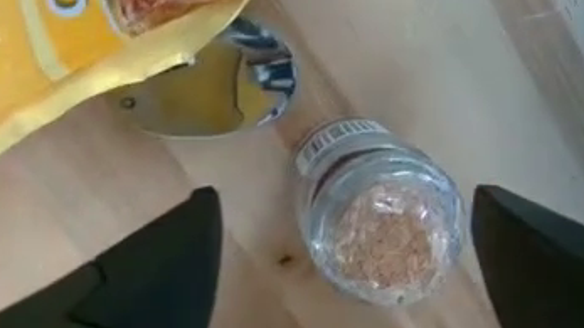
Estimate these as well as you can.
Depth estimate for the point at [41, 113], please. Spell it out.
Five inches
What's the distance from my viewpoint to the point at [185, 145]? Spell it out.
Seven inches
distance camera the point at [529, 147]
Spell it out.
Seven inches
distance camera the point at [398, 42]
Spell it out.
Seven inches
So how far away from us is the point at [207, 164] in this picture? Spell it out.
Seven inches
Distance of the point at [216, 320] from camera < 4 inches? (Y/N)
N
